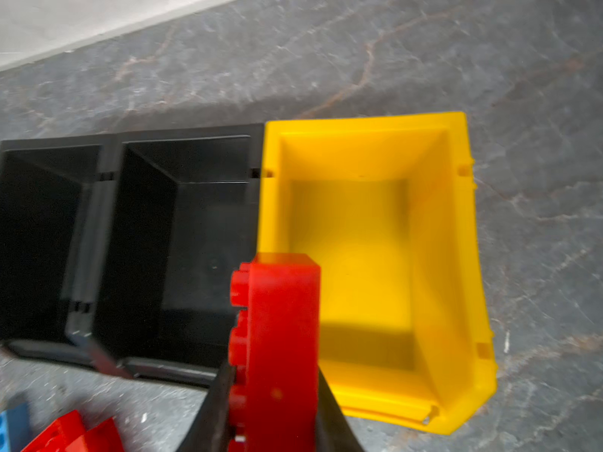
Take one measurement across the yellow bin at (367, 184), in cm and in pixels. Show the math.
Actual span ≈ 18.2 cm
Edges: (355, 118), (390, 422)
Apparent span = √((390 − 355)² + (422 − 118)²) = 306 px
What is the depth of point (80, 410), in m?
0.24
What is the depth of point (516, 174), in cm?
20.5
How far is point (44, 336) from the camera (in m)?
0.23
